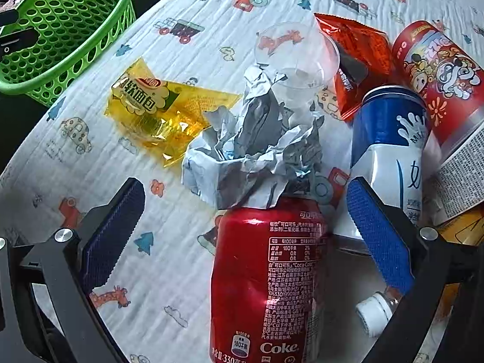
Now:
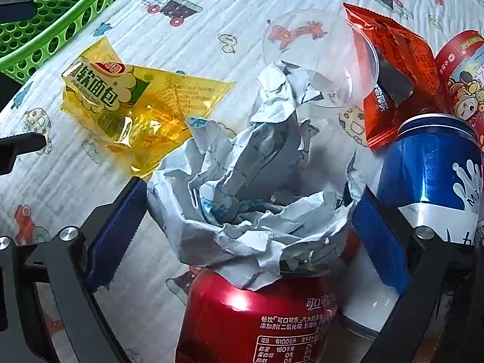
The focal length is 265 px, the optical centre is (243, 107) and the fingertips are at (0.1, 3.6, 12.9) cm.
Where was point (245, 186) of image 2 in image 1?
[251, 143]
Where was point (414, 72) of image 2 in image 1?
[370, 59]
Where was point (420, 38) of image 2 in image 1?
[380, 32]
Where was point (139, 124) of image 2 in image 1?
[169, 127]
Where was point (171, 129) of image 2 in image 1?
[194, 130]
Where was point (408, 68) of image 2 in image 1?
[364, 57]
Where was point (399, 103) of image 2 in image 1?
[359, 83]
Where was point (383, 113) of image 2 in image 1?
[349, 92]
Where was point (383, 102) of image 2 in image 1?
[348, 84]
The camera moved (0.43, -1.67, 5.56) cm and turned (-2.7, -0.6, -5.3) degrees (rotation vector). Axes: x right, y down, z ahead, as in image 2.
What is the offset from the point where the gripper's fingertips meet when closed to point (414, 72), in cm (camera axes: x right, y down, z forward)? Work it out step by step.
Match in image 1: (370, 59)
Lens distortion: too large to triangulate
Depth ~ 13.3 cm
Right of the camera ~ 10.1 cm
Down from the camera ~ -2.1 cm
From the fingertips = (right, down, depth) - fingertips = (10.1, -2.1, 13.3) - (0.1, 3.6, 12.9) = (10.0, -5.7, 0.4) cm
Between the fingers? no
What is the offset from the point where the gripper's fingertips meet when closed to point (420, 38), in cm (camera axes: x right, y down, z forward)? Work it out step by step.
Match in image 1: (380, 32)
Lens distortion: too large to triangulate
Depth ~ 16.9 cm
Right of the camera ~ 13.9 cm
Down from the camera ~ -5.5 cm
From the fingertips = (right, down, depth) - fingertips = (13.9, -5.5, 16.9) - (0.1, 3.6, 12.9) = (13.8, -9.1, 4.0) cm
Between the fingers? no
